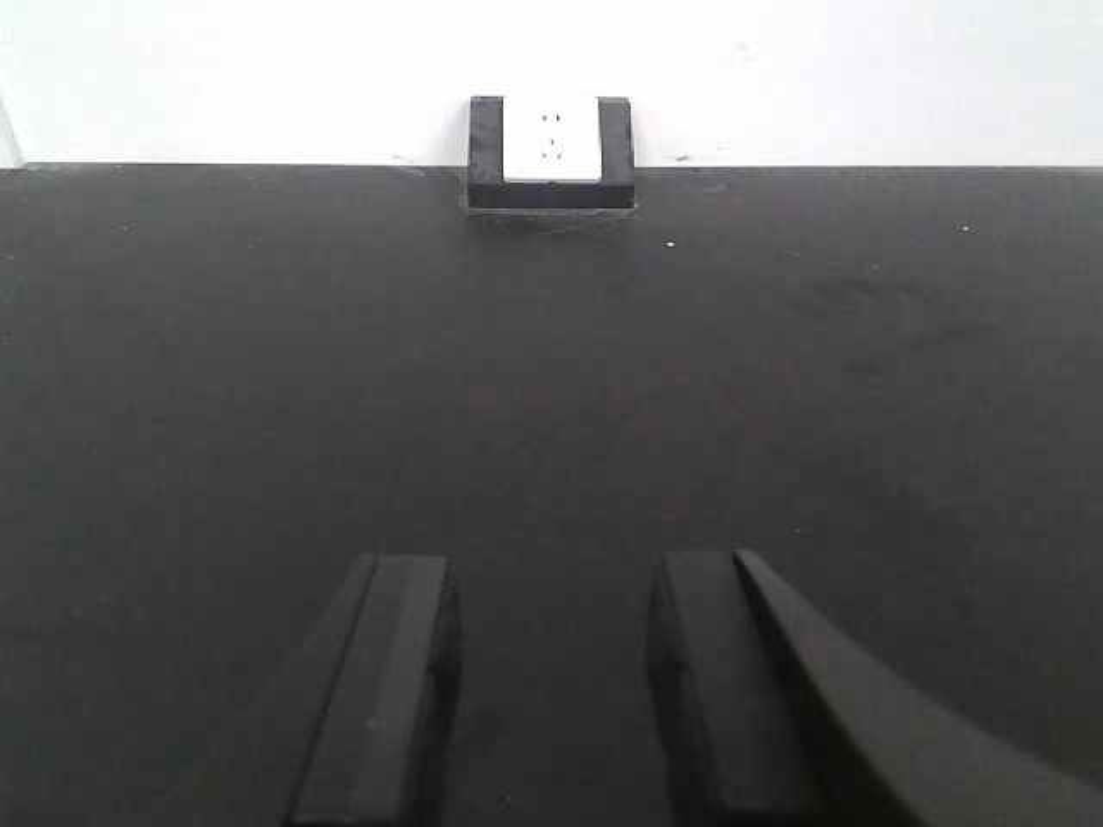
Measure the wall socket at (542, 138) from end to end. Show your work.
Physical span ≈ 8.5 cm
Edge pixels: (502, 138), (600, 138)
Apparent span = 600 − 502 = 98 px
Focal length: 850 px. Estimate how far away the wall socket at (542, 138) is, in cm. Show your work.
Depth = focal length × physical span ÷ apparent span = 850 × 8.5 ÷ 98 = 73.7 cm
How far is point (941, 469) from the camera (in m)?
0.494
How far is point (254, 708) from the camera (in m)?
0.084
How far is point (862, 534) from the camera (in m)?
0.454
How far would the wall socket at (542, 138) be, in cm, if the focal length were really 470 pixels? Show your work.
Depth = focal length × physical span ÷ apparent span = 470 × 8.5 ÷ 98 = 40.8 cm
